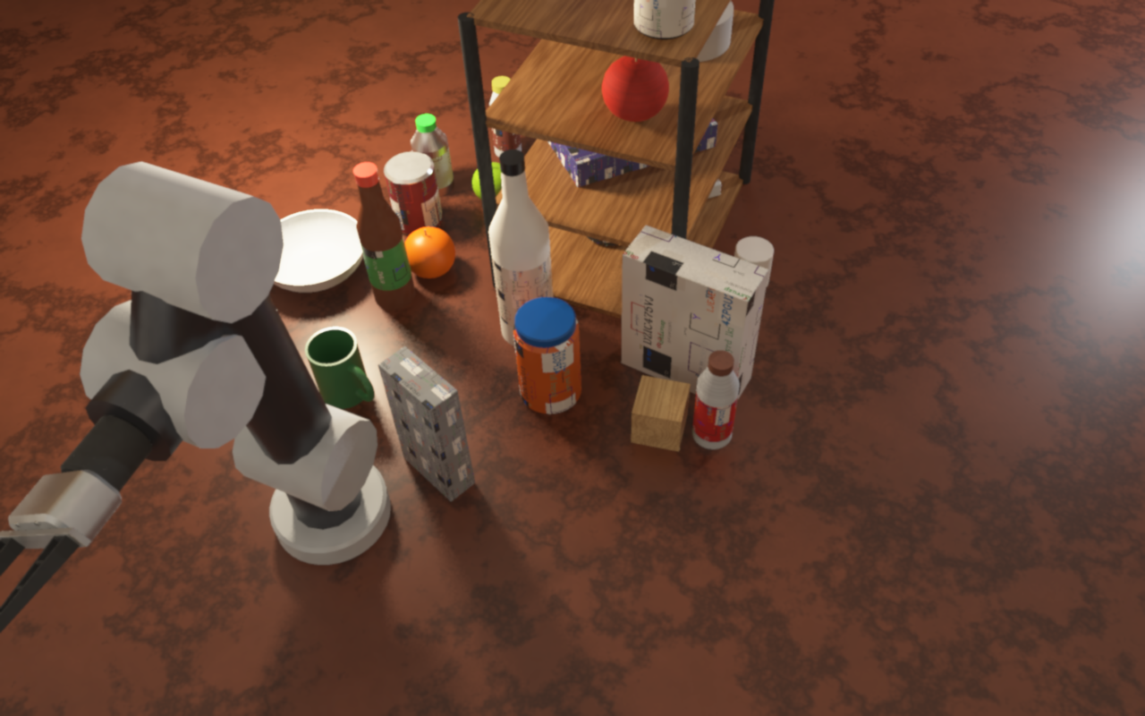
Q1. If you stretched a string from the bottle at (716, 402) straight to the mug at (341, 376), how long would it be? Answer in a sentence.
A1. A string stretched from the bottle at (716, 402) to the mug at (341, 376) would measure 1.6 feet.

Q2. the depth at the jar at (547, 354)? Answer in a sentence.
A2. From where the picture was taken, the jar at (547, 354) is about 3.9 feet away.

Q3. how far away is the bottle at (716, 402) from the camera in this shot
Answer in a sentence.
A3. The distance between the lens and the bottle at (716, 402) is 3.9 feet.

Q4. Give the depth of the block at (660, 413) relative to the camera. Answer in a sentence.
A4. The scene depth at the block at (660, 413) is 4.0 feet.

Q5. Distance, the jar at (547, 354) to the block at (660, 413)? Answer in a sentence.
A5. The jar at (547, 354) and the block at (660, 413) sit about 0.5 feet from each other.

